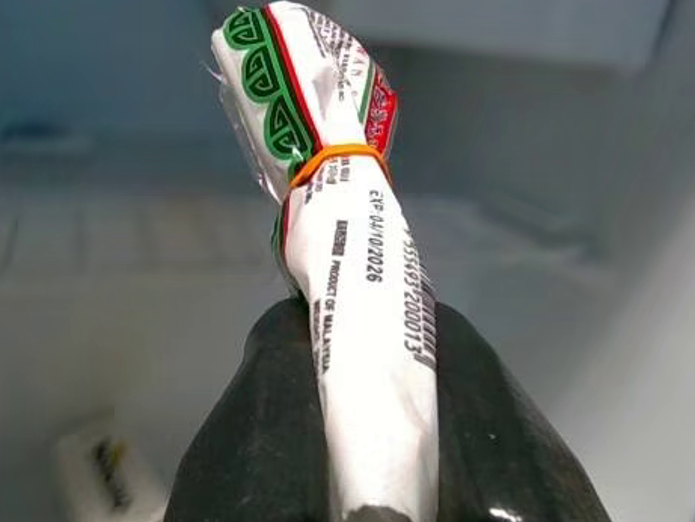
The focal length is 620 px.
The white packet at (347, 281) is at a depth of 2.8 in.
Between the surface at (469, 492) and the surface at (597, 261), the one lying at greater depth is the surface at (597, 261).
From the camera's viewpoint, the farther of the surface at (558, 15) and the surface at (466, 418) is the surface at (558, 15).
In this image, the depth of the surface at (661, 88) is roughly 12.3 in.
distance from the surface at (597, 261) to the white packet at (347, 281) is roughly 12.3 in
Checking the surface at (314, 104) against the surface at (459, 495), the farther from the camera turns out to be the surface at (314, 104).
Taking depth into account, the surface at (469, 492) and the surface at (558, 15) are 9.8 in apart.
